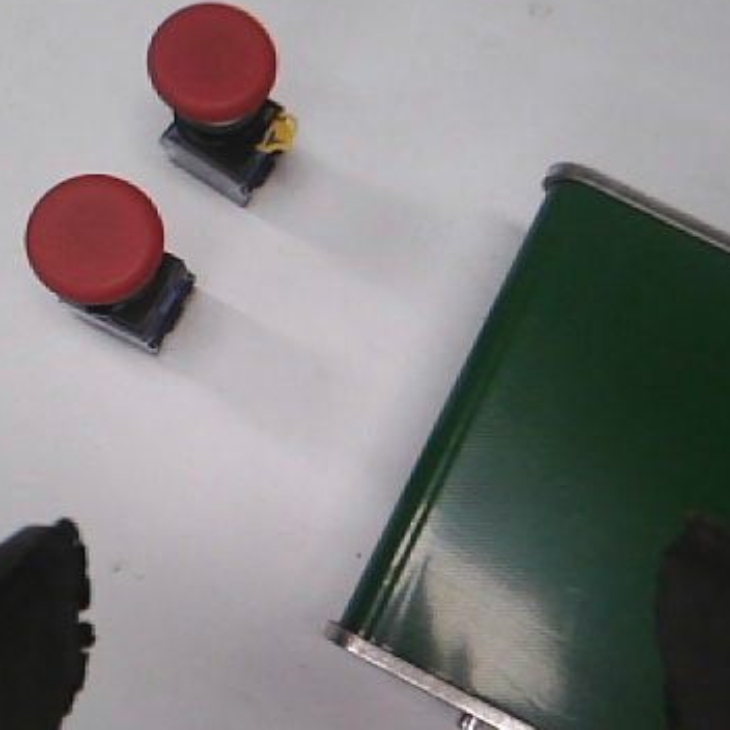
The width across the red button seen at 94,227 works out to 3.8 centimeters.
